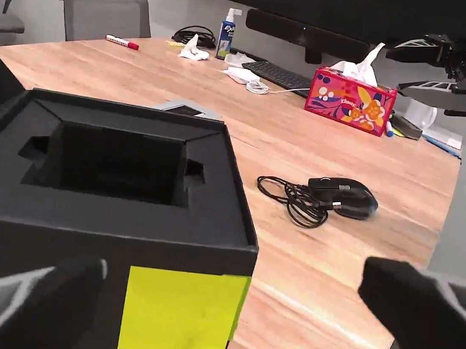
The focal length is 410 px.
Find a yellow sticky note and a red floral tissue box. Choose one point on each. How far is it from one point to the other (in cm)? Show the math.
Yellow sticky note: at (178, 313), depth ≈ 27.4 cm
Red floral tissue box: at (335, 95), depth ≈ 112.8 cm
Difference in the image plane ≈ 41.7 cm
Depth difference = 112.8 - 27.4 = 85.4 cm
Total distance = √(difference in the image plane² + depth difference²) = √(41.7² + 85.4²) = 95.0 cm
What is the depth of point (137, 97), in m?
0.915
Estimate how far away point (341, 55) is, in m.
1.390
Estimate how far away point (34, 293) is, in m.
0.083
